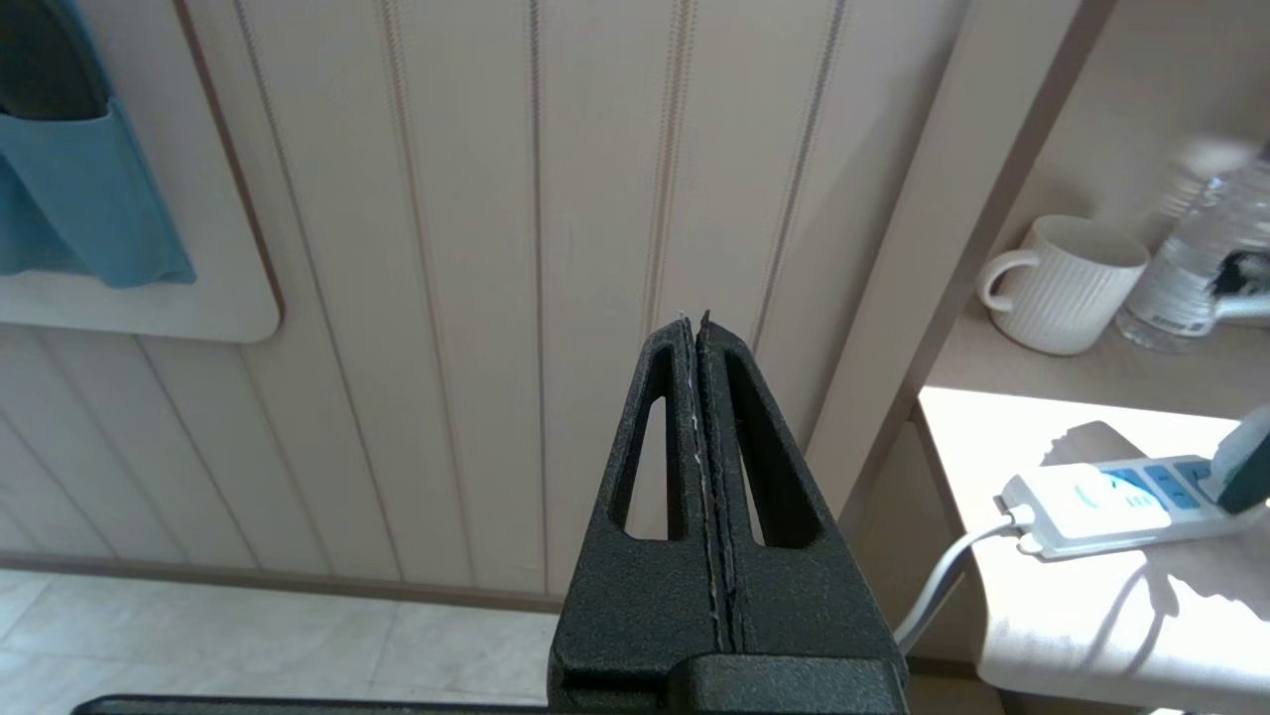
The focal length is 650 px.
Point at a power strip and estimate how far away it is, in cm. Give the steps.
Position in the image: (1131, 502)
Edges: (1129, 460), (1139, 545)
Apparent size = √((1139 - 1129)² + (545 - 460)²) = 86 px
True size ≈ 6.0 cm
Depth = focal length × true size / apparent size = 650 × 6.0 / 86 = 45.3 cm
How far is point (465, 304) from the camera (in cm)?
70.9
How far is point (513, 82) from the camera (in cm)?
54.7
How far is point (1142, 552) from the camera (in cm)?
43.5
